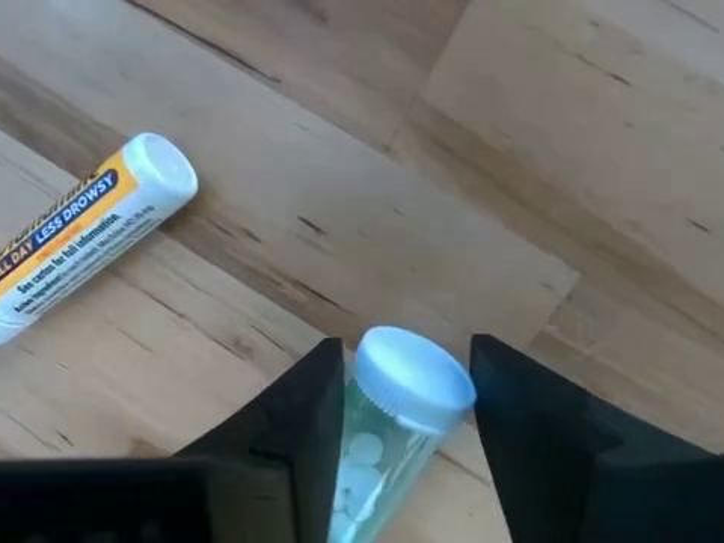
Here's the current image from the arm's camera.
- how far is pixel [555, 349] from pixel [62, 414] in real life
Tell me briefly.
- 134 mm or so.
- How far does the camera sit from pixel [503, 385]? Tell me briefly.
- Around 85 mm.
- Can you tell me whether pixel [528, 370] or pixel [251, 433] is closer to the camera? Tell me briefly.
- Closer: pixel [251, 433]
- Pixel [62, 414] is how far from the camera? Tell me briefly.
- Maybe 139 mm.
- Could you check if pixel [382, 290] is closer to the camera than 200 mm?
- Yes
